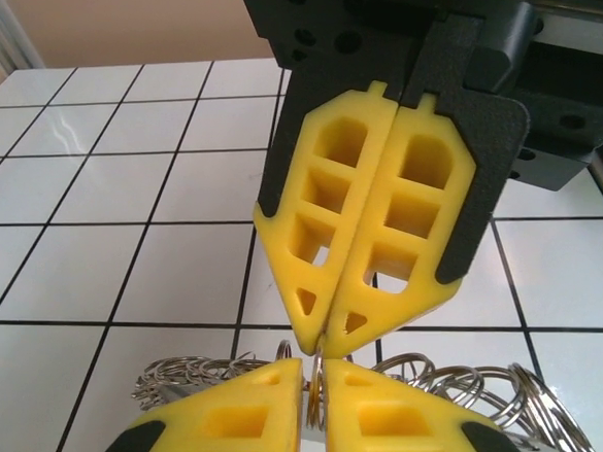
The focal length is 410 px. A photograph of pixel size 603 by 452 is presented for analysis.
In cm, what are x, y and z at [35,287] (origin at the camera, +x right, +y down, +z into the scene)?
(-22.0, 5.1, 33.7)

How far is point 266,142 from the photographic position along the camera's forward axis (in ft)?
1.421

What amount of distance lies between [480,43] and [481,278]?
253 mm

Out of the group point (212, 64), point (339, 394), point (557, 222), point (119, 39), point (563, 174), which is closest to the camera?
point (339, 394)

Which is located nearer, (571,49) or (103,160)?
(571,49)

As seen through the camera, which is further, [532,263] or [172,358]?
[532,263]

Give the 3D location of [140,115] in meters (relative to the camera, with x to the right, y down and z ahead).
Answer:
(-0.192, -0.132, 0.488)

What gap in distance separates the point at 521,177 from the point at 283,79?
0.425m

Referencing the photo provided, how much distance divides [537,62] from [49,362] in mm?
337

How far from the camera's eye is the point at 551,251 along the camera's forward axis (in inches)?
12.32

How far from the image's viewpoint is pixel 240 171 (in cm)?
40.7

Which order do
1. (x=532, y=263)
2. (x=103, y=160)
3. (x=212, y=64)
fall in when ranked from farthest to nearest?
(x=212, y=64), (x=103, y=160), (x=532, y=263)

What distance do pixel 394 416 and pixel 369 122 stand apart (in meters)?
0.061

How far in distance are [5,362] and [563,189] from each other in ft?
1.534

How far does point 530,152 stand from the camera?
12.1 centimetres

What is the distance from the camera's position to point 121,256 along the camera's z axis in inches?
13.78

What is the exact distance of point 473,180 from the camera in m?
0.086

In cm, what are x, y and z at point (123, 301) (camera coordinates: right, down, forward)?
(-14.0, 5.9, 32.0)

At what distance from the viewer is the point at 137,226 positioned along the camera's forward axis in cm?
37.2

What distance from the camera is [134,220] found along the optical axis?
14.81 inches

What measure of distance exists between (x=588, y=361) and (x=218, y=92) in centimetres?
45.9

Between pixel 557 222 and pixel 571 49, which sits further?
pixel 557 222

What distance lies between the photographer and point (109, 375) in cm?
28.2
